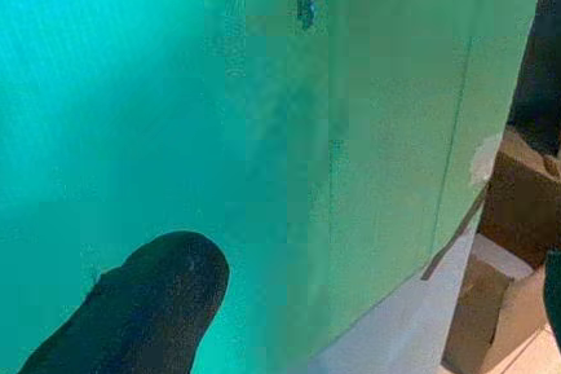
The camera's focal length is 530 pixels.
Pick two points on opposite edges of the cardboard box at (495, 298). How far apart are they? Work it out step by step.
Actual span ~ 40.1 cm
Edge pixels: (459, 373), (555, 180)
Apparent span = sqrt((555 - 459)**2 + (373 - 180)**2) = 216 px
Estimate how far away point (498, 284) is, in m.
0.824
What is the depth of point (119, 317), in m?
0.070
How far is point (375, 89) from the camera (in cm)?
28.3
